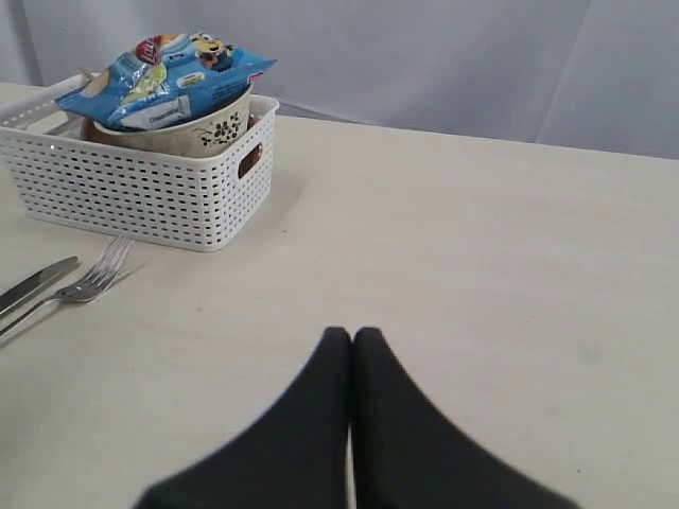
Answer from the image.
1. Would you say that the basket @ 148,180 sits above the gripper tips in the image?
Yes
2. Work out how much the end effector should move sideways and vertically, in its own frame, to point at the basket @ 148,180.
Left by 5.7 in, then down by 1.2 in
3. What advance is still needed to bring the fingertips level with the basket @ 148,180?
11.7 in
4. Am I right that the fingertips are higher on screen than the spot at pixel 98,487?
Yes
